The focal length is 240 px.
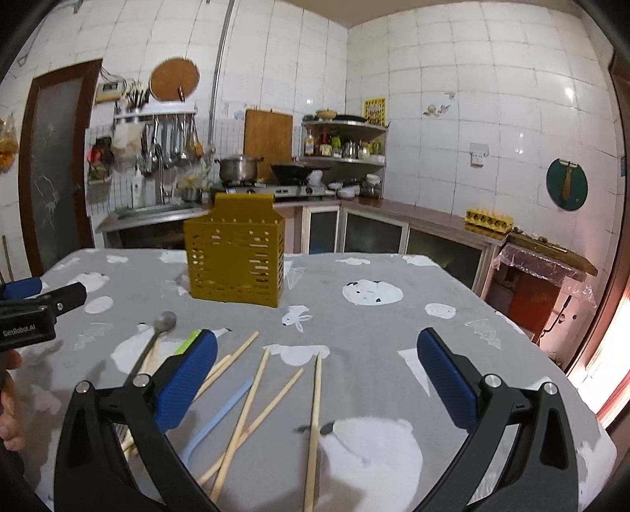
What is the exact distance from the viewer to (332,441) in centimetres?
16.5

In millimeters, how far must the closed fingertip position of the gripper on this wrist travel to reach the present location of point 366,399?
142

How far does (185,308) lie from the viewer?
33.6 cm

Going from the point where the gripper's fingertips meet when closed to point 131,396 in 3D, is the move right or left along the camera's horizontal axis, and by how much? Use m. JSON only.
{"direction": "left", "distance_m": 0.059}

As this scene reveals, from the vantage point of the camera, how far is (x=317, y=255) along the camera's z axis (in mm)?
569

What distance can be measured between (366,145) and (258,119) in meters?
0.93

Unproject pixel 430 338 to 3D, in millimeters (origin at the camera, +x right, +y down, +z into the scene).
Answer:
(49, 34, 92)

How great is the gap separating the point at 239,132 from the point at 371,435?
1.91m

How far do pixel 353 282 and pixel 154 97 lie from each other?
5.628ft

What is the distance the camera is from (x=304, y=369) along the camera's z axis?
25.2 centimetres

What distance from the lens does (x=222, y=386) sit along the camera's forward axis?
213mm

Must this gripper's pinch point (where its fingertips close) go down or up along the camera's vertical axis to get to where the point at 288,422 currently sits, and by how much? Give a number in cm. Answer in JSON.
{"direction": "down", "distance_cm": 11.2}

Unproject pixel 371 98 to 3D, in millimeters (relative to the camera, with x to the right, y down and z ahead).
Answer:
(519, -1495, 1869)

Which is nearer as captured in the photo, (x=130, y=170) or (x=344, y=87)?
(x=130, y=170)

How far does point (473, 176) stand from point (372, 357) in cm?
169.0

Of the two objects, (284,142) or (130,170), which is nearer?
(130,170)

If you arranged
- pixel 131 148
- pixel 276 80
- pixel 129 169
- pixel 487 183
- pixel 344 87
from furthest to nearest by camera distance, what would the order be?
pixel 344 87 > pixel 276 80 > pixel 487 183 > pixel 129 169 > pixel 131 148

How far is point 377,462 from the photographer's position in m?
0.14

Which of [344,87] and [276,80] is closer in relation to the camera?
[276,80]

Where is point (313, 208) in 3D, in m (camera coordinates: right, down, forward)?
(-0.017, -0.327, 1.548)

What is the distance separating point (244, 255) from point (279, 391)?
19.9 cm

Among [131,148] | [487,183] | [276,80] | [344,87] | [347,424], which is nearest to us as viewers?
[347,424]

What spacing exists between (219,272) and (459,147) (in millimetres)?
1805

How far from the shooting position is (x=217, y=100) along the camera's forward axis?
1.38 meters

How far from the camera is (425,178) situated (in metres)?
1.70

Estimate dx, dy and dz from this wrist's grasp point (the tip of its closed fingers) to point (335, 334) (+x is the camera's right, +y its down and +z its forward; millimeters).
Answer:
(25, 64, 185)

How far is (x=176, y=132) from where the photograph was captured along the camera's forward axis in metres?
1.26
